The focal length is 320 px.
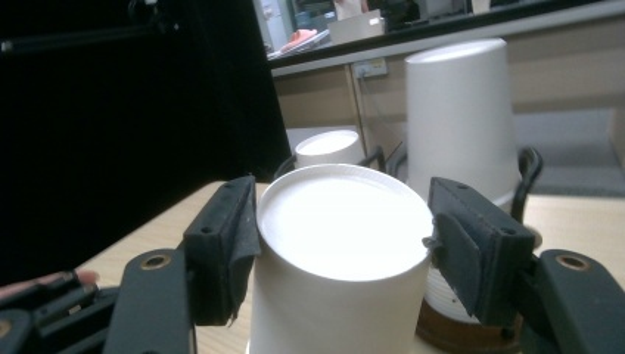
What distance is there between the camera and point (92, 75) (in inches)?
45.49

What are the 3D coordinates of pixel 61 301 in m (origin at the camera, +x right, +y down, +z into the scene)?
(-0.152, 0.076, 0.193)

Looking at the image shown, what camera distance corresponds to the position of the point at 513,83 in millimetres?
1332

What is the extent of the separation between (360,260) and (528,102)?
157.8 centimetres

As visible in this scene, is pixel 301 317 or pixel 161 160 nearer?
pixel 301 317

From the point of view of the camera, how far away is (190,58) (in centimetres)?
138.6

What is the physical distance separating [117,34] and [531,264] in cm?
148.7

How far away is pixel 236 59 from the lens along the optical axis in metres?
1.400

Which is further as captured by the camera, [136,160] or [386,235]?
[136,160]

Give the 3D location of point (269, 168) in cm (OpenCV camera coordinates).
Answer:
(-22.0, -4.2, 164.4)

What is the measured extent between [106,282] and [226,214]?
0.453 meters

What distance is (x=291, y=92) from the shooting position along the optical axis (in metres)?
1.998

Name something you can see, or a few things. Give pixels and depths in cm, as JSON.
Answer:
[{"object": "cup", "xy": [339, 258], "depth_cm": 8.3}]

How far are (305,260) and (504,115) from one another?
161mm

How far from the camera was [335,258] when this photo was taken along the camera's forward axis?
0.083 meters

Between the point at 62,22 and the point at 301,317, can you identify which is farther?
the point at 62,22

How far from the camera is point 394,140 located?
6.388 ft

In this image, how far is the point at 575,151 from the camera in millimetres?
1555
